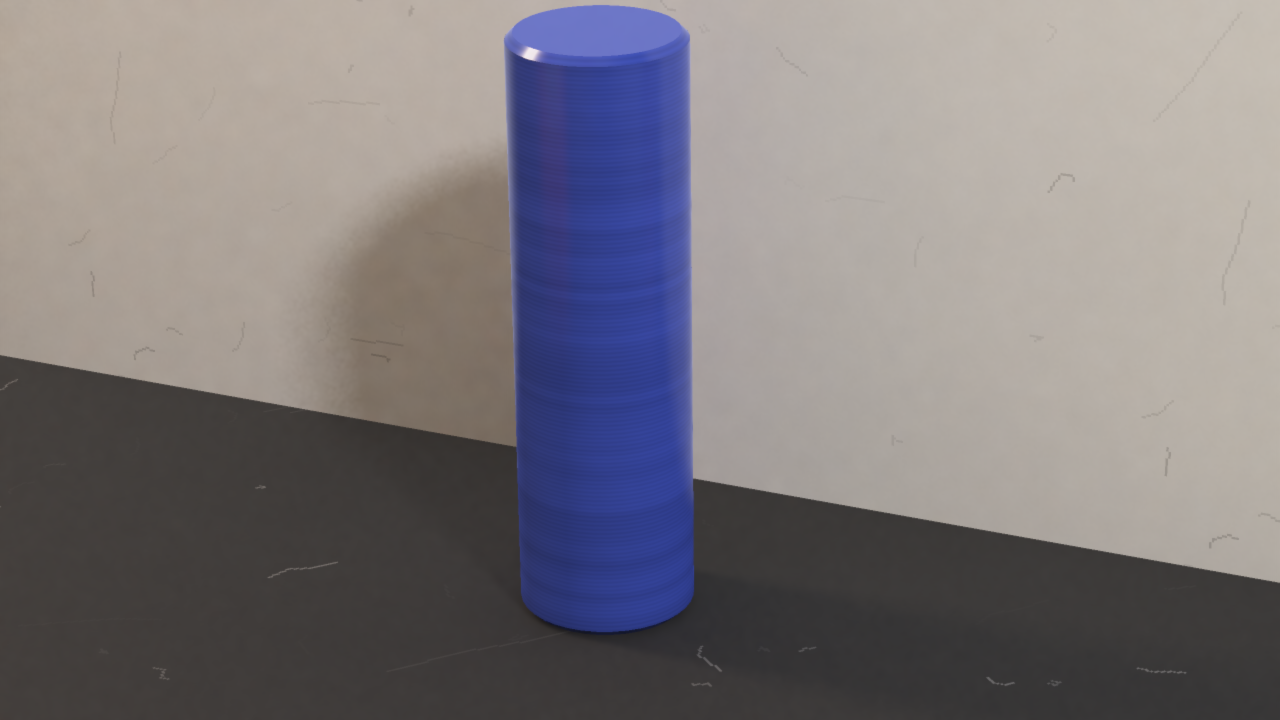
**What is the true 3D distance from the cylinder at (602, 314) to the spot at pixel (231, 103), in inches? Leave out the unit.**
4.2

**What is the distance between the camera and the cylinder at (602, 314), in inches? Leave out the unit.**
16.8

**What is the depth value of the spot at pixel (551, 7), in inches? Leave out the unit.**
18.7

